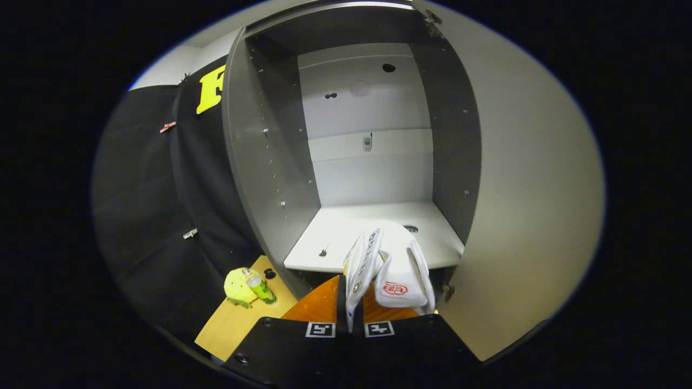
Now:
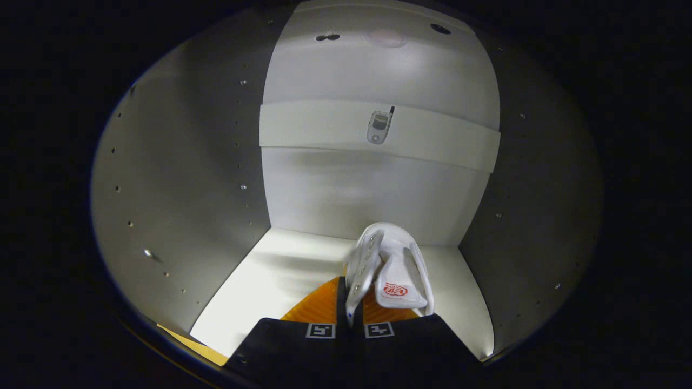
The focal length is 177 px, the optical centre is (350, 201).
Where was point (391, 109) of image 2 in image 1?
[370, 134]
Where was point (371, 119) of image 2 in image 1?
[362, 141]
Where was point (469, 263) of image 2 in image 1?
[437, 205]
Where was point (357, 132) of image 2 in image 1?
[357, 148]
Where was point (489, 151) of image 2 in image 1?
[427, 142]
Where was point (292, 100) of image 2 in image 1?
[324, 137]
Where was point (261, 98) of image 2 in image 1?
[306, 135]
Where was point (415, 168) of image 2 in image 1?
[389, 160]
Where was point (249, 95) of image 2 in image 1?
[302, 136]
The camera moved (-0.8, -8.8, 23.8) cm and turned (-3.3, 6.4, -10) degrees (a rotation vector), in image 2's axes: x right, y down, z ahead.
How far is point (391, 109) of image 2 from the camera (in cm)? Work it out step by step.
Match in image 1: (370, 134)
Lens distortion: too large to triangulate
Depth ≈ 17.4 cm
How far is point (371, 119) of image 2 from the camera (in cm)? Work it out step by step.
Match in image 1: (362, 141)
Lens distortion: too large to triangulate
Depth ≈ 18.2 cm
